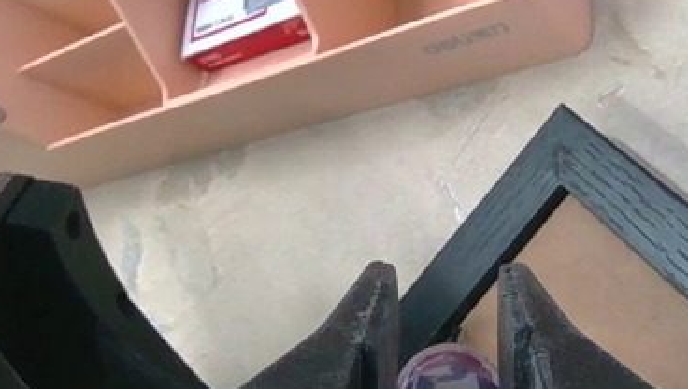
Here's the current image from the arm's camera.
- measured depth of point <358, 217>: 302 mm.
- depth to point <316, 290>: 305 mm.
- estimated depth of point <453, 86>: 289 mm.
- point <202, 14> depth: 330 mm.
